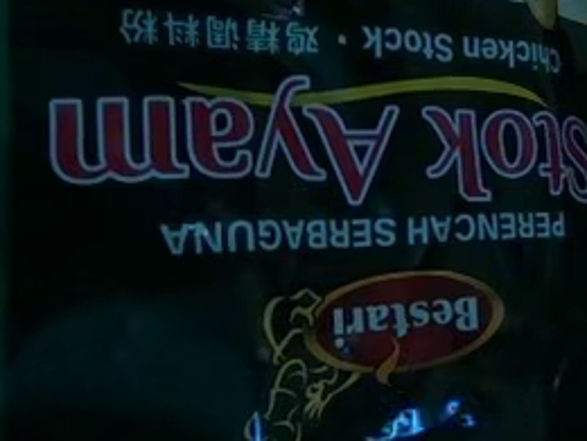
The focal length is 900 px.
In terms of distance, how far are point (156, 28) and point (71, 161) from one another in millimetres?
22

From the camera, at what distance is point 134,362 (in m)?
0.122

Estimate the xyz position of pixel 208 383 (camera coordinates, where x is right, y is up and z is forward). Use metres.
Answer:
(-0.010, -0.021, 0.125)

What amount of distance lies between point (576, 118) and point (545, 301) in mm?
36

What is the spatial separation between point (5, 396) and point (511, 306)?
0.248ft

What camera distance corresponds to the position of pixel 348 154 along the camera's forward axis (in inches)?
5.40

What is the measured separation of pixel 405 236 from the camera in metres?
0.138

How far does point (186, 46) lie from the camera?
13.0 centimetres

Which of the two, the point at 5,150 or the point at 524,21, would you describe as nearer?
the point at 5,150

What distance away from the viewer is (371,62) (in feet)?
0.460

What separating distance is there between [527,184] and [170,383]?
0.221 feet

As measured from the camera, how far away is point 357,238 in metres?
0.136

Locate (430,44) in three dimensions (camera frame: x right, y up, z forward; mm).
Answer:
(22, 29, 145)

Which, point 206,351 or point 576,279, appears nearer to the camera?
point 206,351

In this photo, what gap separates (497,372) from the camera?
0.476 ft

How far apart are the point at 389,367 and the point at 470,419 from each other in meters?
0.018

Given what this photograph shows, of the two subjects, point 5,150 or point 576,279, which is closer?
point 5,150

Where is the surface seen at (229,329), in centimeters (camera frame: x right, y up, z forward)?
(-0.8, -1.4, 12.7)

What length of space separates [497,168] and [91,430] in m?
0.073

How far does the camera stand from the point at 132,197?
4.92 inches

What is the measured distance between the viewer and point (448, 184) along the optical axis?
143 mm
